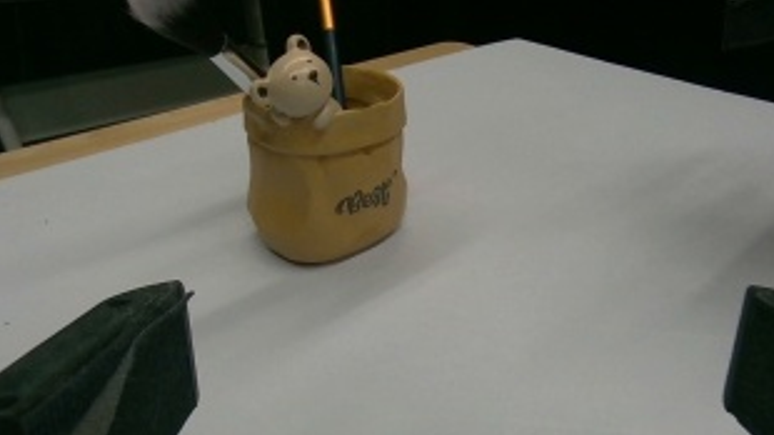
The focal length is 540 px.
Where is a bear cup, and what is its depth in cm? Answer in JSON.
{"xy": [328, 186], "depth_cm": 25.2}
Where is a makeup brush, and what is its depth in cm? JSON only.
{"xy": [178, 18], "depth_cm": 20.6}
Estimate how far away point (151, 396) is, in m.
0.074
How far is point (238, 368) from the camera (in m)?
0.222
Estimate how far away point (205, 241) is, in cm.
29.6
